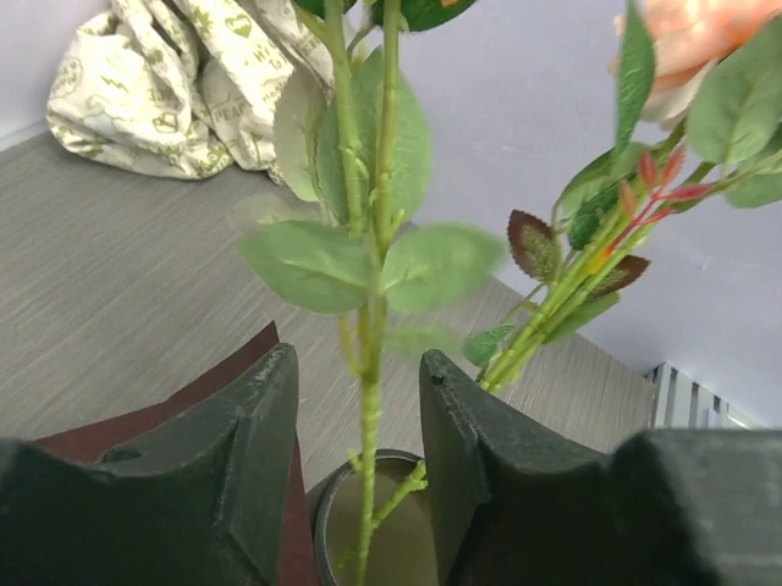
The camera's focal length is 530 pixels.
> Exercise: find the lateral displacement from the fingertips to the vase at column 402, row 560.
Right: 0.017 m
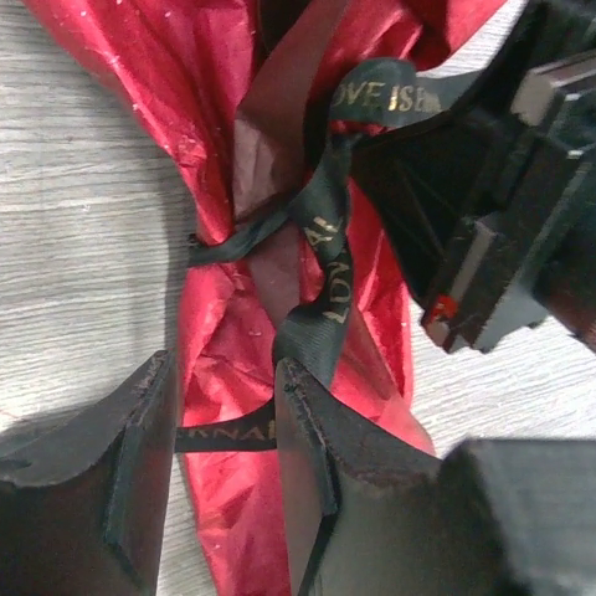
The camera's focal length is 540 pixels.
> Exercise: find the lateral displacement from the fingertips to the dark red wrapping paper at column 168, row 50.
Left: 0.019 m
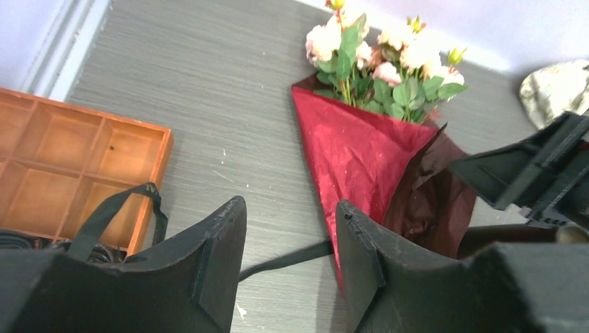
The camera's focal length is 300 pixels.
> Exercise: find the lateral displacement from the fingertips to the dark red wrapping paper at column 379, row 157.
Right: 0.141 m
